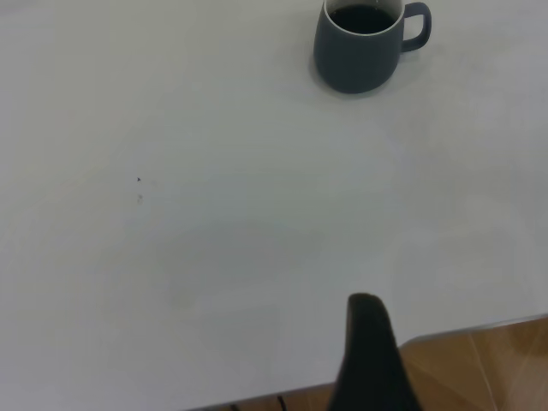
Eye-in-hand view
Q1. Given 210mm, is the cup nearer the camera than that? Write "skip" for anything that's not in the picture.
A1. Nope.

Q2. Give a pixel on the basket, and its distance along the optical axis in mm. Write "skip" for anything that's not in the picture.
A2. skip

Q3. What's the depth of the surface at (175, 71) in this frame?
A3. 609mm.

